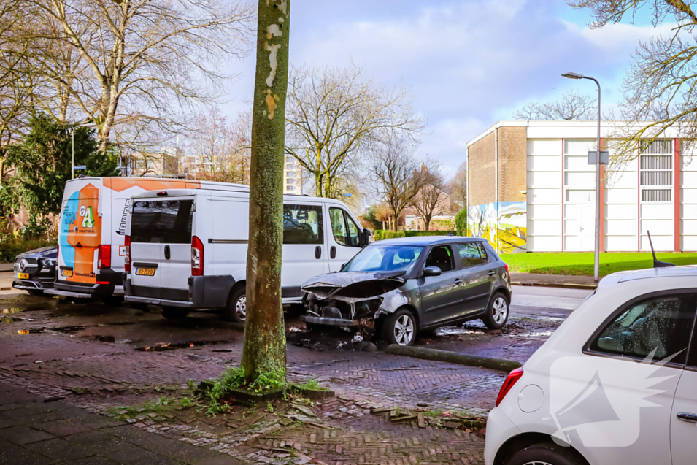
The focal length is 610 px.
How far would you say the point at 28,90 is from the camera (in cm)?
2576

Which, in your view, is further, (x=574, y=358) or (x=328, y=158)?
(x=328, y=158)

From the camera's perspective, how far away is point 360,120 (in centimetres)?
3420

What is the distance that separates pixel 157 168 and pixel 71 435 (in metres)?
37.0

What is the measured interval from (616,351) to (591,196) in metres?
38.4

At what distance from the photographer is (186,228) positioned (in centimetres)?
1022

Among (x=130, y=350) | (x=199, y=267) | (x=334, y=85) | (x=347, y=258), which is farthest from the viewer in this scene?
(x=334, y=85)

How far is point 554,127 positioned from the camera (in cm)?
3862

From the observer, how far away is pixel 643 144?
2108 centimetres

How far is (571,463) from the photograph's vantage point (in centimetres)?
289

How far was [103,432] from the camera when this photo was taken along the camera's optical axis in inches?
188

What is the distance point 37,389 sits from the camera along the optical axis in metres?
6.10

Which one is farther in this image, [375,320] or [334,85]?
[334,85]

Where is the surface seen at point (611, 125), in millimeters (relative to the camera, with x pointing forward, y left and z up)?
(33013, -14162, 5747)

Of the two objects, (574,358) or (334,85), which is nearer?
(574,358)

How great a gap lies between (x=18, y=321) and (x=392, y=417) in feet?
27.9

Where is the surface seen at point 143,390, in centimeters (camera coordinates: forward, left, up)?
(607, 204, -157)

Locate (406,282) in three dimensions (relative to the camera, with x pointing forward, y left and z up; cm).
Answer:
(889, -85, -72)

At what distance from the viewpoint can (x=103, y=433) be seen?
15.6 ft

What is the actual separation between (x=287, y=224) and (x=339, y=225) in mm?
1312

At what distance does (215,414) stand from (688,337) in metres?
3.76

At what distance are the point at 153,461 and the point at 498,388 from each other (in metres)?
3.63

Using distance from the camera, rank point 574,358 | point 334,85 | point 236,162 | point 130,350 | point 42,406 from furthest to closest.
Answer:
point 236,162 > point 334,85 > point 130,350 > point 42,406 > point 574,358
